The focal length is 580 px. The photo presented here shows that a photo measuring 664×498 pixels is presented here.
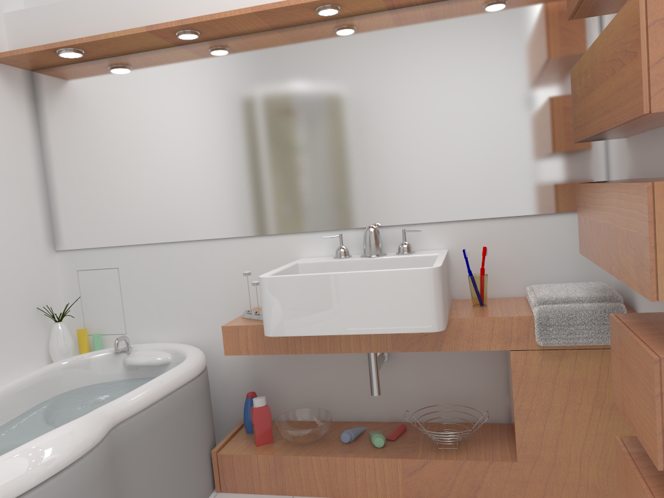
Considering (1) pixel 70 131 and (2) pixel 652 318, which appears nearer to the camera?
(2) pixel 652 318

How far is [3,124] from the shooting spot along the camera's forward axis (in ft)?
8.60

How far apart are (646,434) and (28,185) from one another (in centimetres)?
270

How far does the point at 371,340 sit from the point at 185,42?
1.55 meters

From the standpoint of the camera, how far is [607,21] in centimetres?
207

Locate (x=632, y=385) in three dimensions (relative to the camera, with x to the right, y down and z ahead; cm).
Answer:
(72, 33, 138)

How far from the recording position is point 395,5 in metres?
2.31

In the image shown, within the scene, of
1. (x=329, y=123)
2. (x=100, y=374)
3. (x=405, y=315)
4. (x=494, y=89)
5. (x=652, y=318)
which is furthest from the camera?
(x=100, y=374)

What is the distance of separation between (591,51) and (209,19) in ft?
4.72

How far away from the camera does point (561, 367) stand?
202 centimetres

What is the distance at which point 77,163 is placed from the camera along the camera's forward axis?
2802 mm

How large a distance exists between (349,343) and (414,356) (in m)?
0.44

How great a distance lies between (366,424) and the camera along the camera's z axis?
2.56 metres

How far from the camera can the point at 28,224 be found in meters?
2.72

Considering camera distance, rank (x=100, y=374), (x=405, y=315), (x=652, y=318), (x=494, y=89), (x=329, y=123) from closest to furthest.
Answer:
1. (x=652, y=318)
2. (x=405, y=315)
3. (x=494, y=89)
4. (x=329, y=123)
5. (x=100, y=374)

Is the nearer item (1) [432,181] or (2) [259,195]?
(1) [432,181]

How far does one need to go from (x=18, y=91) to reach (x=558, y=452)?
2805mm

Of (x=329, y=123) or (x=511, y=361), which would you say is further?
(x=329, y=123)

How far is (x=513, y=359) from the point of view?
6.74ft

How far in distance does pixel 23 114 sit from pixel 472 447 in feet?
8.25

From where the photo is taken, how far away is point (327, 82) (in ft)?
8.07

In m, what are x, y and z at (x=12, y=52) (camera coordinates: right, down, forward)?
(-1.40, -0.86, 2.52)

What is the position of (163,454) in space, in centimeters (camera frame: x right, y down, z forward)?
(-61, 75, 210)
